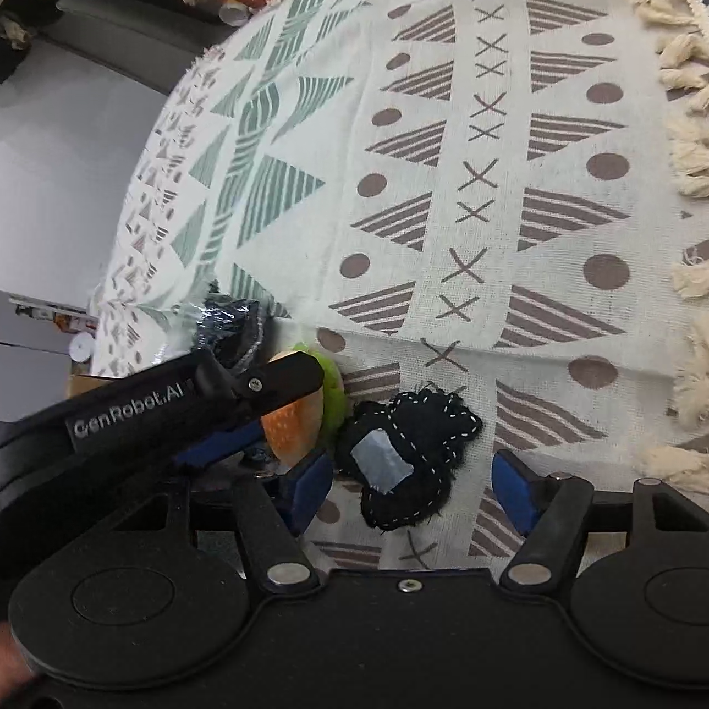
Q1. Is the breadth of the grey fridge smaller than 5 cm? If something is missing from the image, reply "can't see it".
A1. can't see it

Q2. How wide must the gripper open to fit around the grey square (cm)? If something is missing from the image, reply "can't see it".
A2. Best guess: 2.3 cm.

